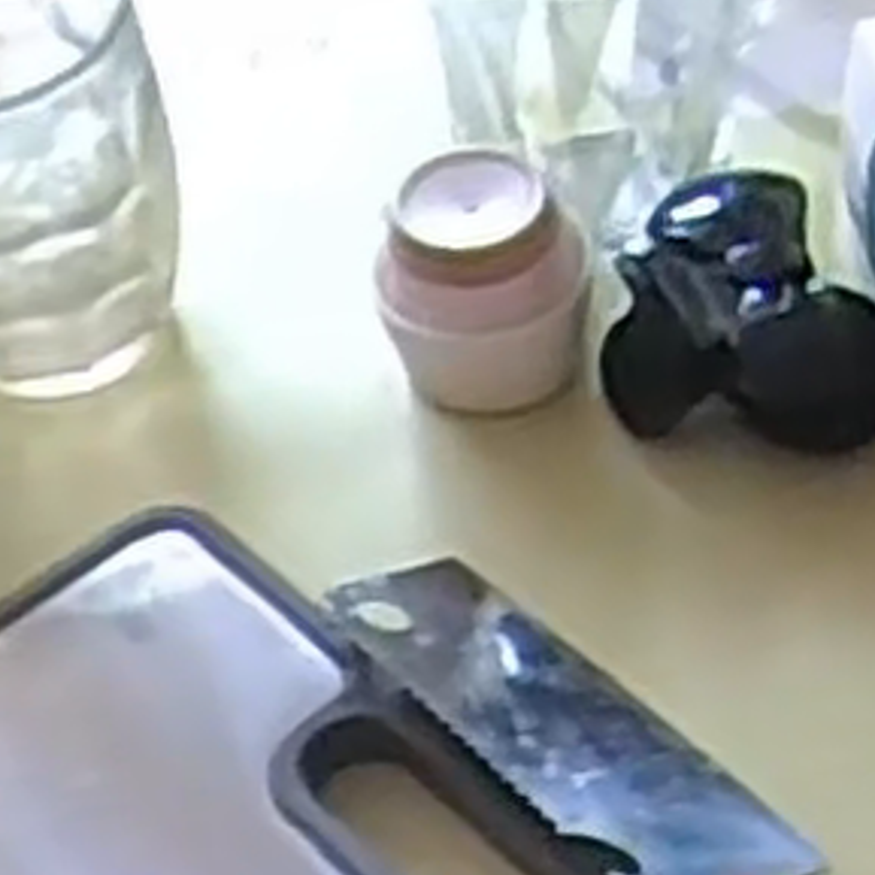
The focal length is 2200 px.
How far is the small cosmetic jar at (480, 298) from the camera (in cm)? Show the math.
Endpoints: (480, 146), (480, 417)
True size ≈ 6.4 cm
Size in pixels = 417 - 146 = 271 px
Distance from the camera = focal length · true size / size in pixels = 2200 · 6.4 / 271 = 52.0 cm
